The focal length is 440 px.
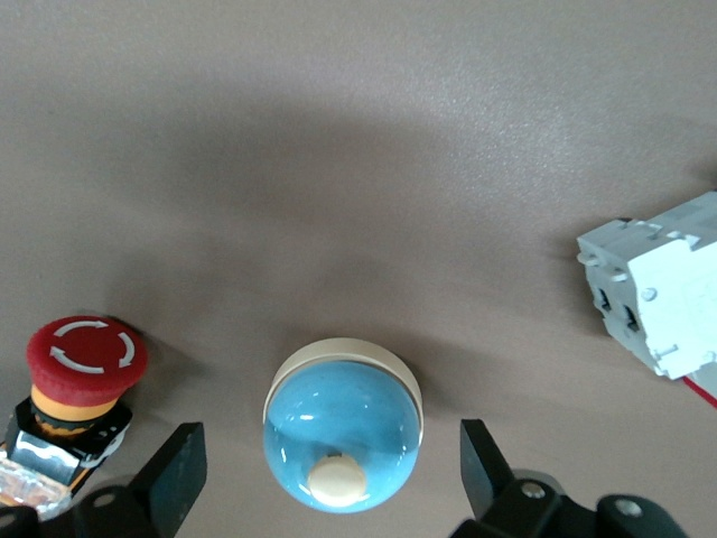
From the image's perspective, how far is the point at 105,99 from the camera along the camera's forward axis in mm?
149

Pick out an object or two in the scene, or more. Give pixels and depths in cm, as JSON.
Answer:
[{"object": "red button", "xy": [78, 370], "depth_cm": 14.6}]

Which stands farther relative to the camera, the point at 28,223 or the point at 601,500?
the point at 28,223

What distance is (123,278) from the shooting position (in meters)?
0.167

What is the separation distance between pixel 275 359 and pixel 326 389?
3.5 centimetres

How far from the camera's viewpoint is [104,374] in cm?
14.9

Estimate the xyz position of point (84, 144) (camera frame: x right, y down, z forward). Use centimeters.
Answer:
(-9.9, -4.5, 15.3)

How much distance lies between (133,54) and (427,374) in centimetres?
15.7

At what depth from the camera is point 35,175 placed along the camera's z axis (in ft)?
0.516

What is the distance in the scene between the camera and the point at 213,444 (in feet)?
0.615

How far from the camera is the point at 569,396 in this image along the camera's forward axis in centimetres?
17.4

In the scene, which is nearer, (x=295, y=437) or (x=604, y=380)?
(x=295, y=437)

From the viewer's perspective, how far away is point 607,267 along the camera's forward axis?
0.139 m

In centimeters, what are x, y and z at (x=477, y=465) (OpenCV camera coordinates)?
(3.4, 5.6, 12.5)

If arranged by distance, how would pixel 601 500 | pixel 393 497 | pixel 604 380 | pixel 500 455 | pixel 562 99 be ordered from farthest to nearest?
pixel 393 497, pixel 604 380, pixel 562 99, pixel 500 455, pixel 601 500

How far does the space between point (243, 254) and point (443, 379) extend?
9.2 cm

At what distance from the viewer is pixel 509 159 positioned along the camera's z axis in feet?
0.489

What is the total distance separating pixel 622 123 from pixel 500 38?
0.050 m
